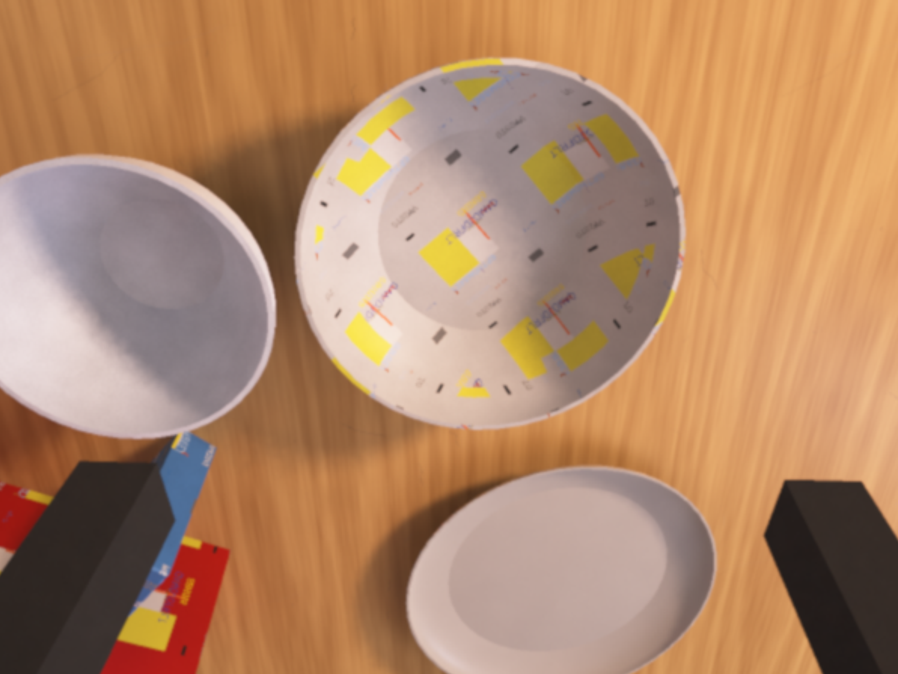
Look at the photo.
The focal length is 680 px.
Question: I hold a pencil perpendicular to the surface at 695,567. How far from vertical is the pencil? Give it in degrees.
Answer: 28°.

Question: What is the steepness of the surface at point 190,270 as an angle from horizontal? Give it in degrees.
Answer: 0°.

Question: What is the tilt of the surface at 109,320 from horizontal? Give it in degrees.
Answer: 54°.

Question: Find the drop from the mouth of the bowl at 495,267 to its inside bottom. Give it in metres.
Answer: 0.04 metres.

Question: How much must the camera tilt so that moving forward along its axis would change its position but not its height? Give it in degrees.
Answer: 62°.

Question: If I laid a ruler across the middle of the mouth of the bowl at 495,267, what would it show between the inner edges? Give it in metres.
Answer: 0.14 metres.

